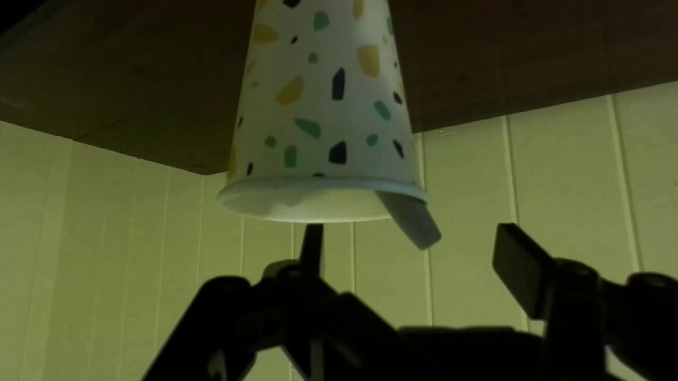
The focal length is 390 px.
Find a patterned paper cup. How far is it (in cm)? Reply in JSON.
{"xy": [323, 147], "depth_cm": 13.6}
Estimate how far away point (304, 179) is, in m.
0.132
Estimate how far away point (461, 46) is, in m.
0.247
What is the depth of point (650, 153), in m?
0.309
